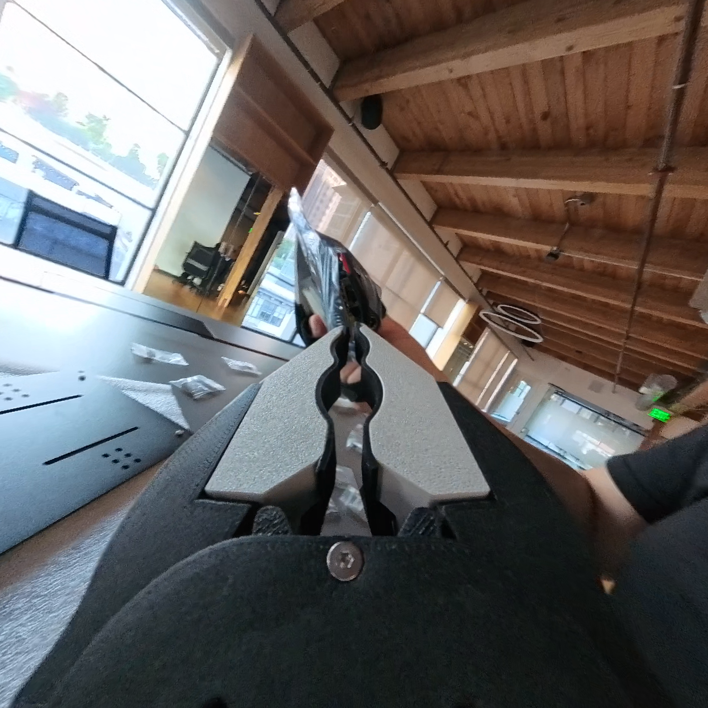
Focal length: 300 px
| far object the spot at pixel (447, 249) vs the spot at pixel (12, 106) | spot at pixel (447, 249) |
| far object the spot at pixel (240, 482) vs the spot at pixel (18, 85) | spot at pixel (18, 85) |
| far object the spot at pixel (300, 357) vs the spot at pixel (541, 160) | spot at pixel (541, 160) |
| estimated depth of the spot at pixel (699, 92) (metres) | 1.83 |
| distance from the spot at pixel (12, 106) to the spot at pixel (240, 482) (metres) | 3.72 |
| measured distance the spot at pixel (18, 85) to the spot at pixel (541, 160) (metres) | 4.23 |
